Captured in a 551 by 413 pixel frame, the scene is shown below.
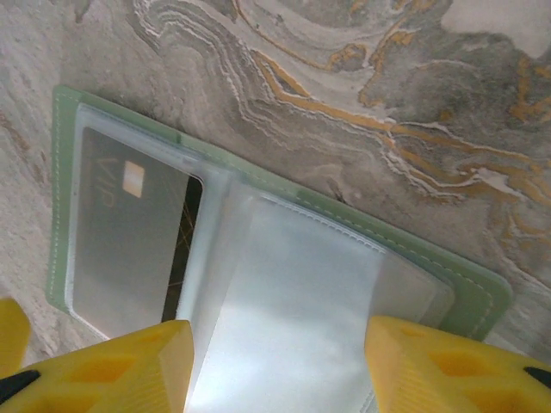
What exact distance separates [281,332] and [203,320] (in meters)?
0.030

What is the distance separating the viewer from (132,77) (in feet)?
0.386

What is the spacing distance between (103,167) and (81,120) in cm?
1.9

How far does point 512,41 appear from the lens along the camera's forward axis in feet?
0.229

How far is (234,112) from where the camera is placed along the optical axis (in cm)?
10.3

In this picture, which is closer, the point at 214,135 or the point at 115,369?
the point at 115,369

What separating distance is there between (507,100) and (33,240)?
0.671 feet

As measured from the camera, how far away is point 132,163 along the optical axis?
0.111 m

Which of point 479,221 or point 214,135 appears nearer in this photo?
point 479,221

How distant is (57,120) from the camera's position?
0.427 ft

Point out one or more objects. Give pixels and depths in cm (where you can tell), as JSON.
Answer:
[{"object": "holder", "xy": [65, 173], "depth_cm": 13.4}, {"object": "clear sleeve leaf", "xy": [301, 293]}]

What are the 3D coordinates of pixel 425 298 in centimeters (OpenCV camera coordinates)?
(3.9, 2.4, 8.7)

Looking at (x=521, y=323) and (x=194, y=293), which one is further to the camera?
(x=194, y=293)

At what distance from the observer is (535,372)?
0.061 m

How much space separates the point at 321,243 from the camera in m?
0.093

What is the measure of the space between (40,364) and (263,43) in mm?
93

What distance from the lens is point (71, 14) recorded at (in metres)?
0.124

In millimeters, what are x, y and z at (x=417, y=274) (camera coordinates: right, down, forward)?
(36, 17, 86)
